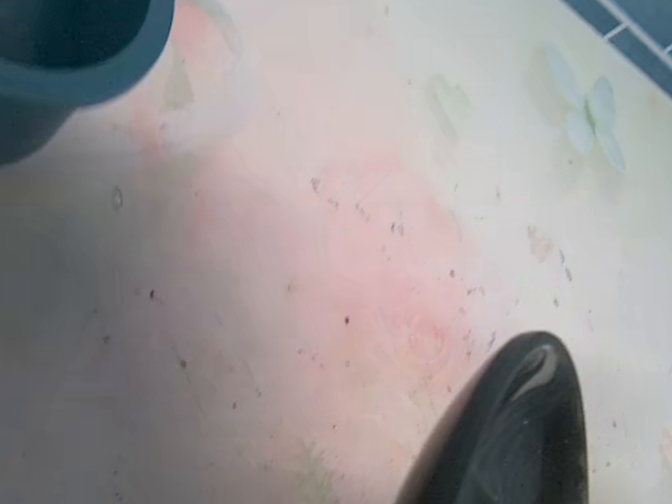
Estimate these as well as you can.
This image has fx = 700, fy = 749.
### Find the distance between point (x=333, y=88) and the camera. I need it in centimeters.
38.8 centimeters, roughly.

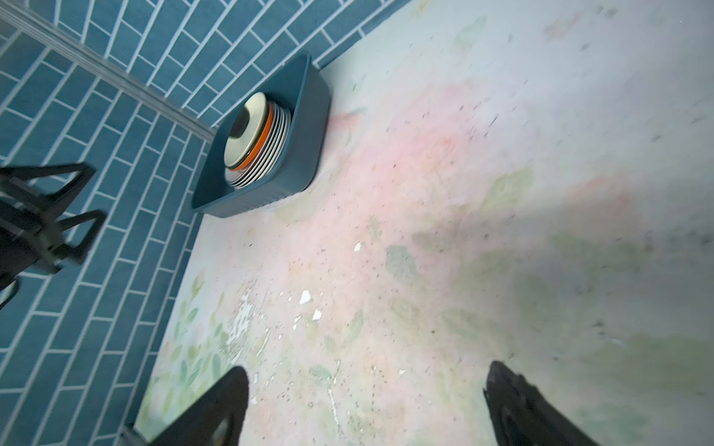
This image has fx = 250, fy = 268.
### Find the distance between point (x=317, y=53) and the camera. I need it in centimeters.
55.0 centimeters, roughly.

